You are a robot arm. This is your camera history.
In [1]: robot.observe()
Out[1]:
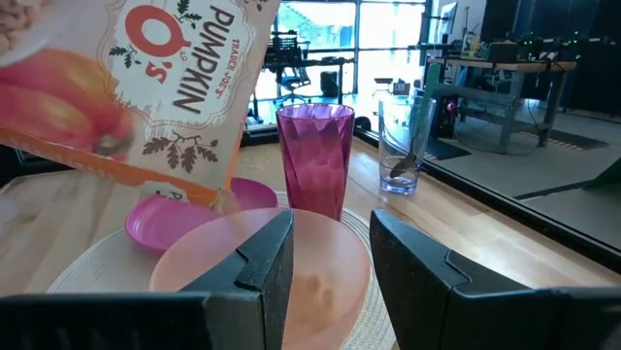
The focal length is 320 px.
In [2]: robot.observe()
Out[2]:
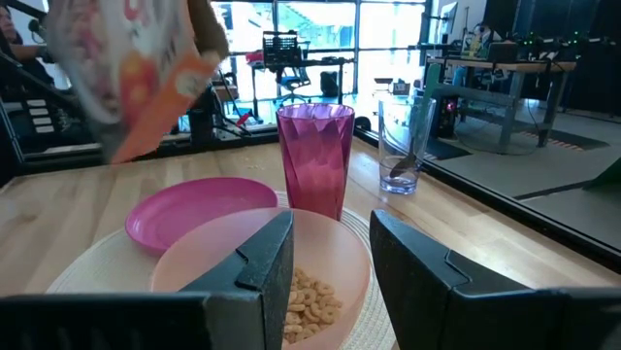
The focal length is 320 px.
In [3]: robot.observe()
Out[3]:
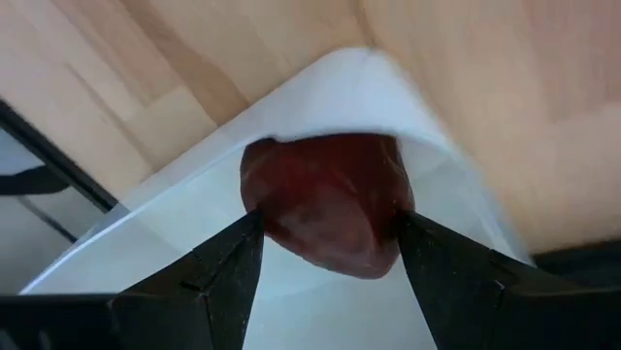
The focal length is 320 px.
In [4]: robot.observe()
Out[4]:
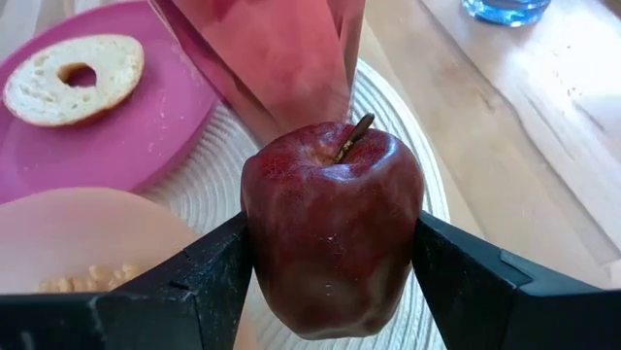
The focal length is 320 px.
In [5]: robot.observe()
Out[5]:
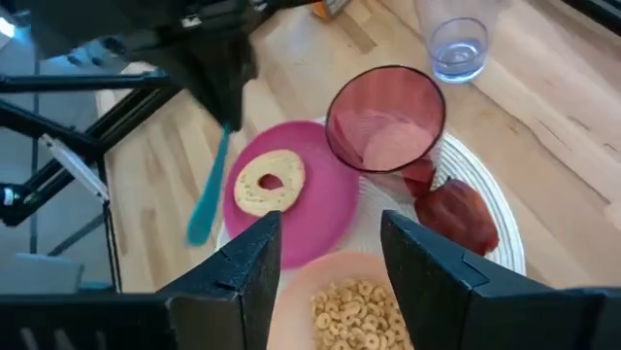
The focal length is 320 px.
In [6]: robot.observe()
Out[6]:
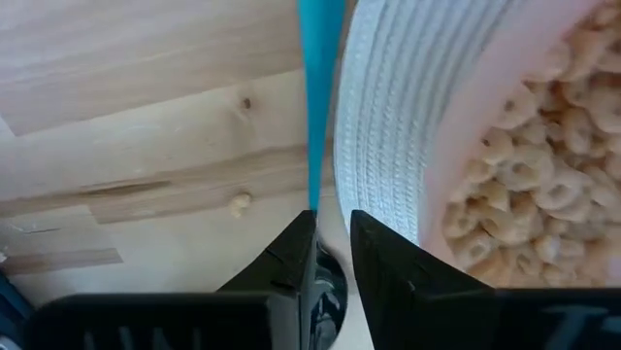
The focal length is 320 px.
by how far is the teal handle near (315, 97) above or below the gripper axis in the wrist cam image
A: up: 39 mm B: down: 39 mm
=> A
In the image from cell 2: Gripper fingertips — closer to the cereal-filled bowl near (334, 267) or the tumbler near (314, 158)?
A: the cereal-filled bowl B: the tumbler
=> A
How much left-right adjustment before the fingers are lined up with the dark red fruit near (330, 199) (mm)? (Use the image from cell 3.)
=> left: 4 mm
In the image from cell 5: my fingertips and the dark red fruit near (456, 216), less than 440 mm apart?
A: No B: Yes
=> B
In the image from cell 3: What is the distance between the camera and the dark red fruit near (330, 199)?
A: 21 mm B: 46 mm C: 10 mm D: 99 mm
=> D
